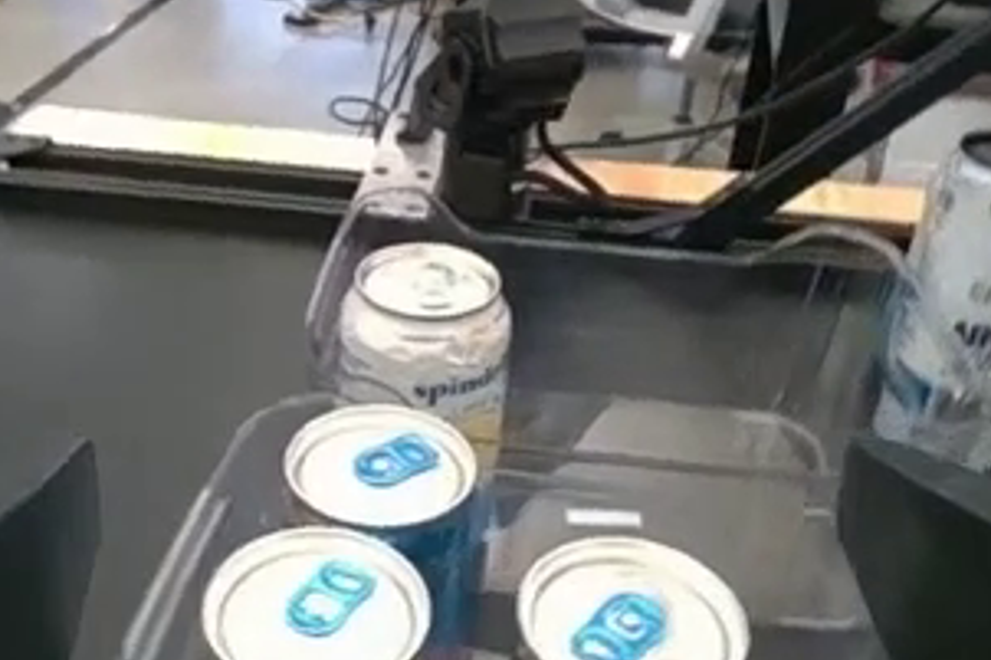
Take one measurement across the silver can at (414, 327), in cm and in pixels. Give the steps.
Physical span ≈ 6.9 cm
Endpoints: (344, 293), (506, 373)
Span in pixels = √((506 - 344)² + (373 - 293)²) = 181 px
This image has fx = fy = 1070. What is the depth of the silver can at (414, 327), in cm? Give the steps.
Depth = focal length · physical span / span in pixels = 1070 · 6.9 / 181 = 40.8 cm
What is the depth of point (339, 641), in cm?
23.8
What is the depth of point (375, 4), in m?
4.32
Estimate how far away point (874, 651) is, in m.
0.42
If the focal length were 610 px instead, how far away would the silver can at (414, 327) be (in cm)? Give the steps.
Depth = focal length · physical span / span in pixels = 610 · 6.9 / 181 = 23.3 cm
